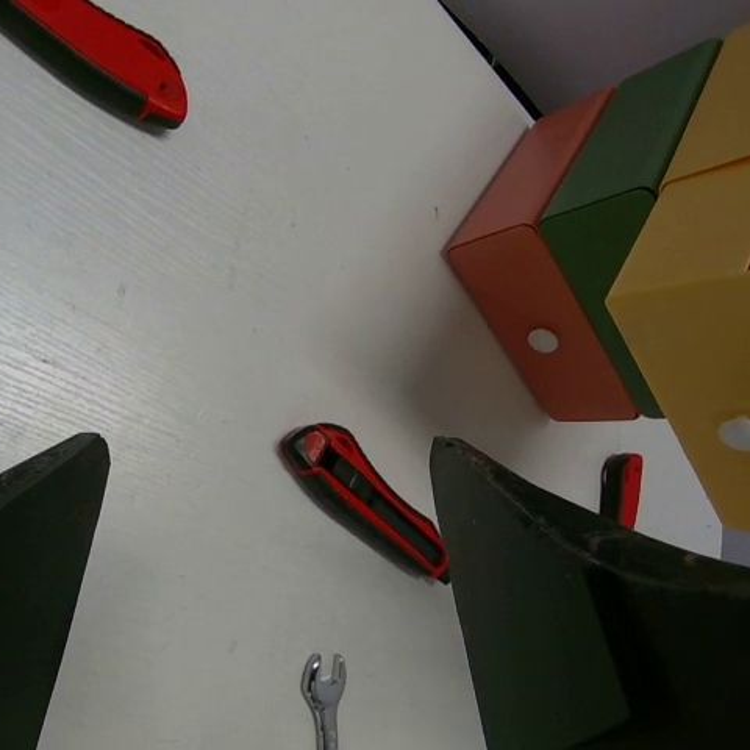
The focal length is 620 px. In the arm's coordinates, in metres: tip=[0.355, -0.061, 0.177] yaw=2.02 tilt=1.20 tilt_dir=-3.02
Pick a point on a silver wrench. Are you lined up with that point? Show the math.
Silver wrench: pixel (322, 694)
Where the gripper would land if lowered vertically: (48, 472)
Offset right in the picture ≈ 0.158 m
Offset up in the picture ≈ -0.118 m
Picture right, in the arm's axes = (cos(yaw), sin(yaw)) = (cos(2.02), sin(2.02)) = (-0.434, 0.901)
Picture up, in the arm's axes = (-sin(yaw), cos(yaw)) = (-0.901, -0.434)
Move = offset right · picture right + offset up · picture up = 0.158 · (-0.434, 0.901) + (-0.118) · (-0.901, -0.434) = (0.038, 0.194) m
Goal = tip + move = (0.355, -0.061) + (0.038, 0.194) = (0.393, 0.133) m
Length of the move = √(0.038² + 0.194²) = 0.198 m
Lined up (within 0.02 m)? 0.198 ≥ 0.02, so no
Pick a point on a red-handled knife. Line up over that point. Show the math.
Red-handled knife: pixel (114, 63)
Where the gripper would land if lowered vertically: (48, 472)
Offset right in the picture ≈ 0.005 m
Offset up in the picture ≈ 0.191 m
Picture right, in the arm's axes = (cos(yaw), sin(yaw)) = (cos(2.02), sin(2.02)) = (-0.434, 0.901)
Picture up, in the arm's axes = (-sin(yaw), cos(yaw)) = (-0.901, -0.434)
Move = offset right · picture right + offset up · picture up = 0.005 · (-0.434, 0.901) + 0.191 · (-0.901, -0.434) = (-0.174, -0.078) m
Goal = tip + move = (0.355, -0.061) + (-0.174, -0.078) = (0.181, -0.139) m
Length of the move = √((-0.174)² + (-0.078)²) = 0.191 m
Lined up to begin with (within 0.02 m)? 0.191 ≥ 0.02, so no
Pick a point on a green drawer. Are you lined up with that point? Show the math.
Green drawer: pixel (592, 219)
Where the gripper would land if lowered vertically: (48, 472)
Offset right in the picture ≈ 0.267 m
Offset up in the picture ≈ 0.155 m
Picture right, in the arm's axes = (cos(yaw), sin(yaw)) = (cos(2.02), sin(2.02)) = (-0.434, 0.901)
Picture up, in the arm's axes = (-sin(yaw), cos(yaw)) = (-0.901, -0.434)
Move = offset right · picture right + offset up · picture up = 0.267 · (-0.434, 0.901) + 0.155 · (-0.901, -0.434) = (-0.256, 0.173) m
Goal = tip + move = (0.355, -0.061) + (-0.256, 0.173) = (0.099, 0.112) m
Length of the move = √((-0.256)² + 0.173²) = 0.309 m
Lined up (within 0.02 m)? 0.309 ≥ 0.02, so no
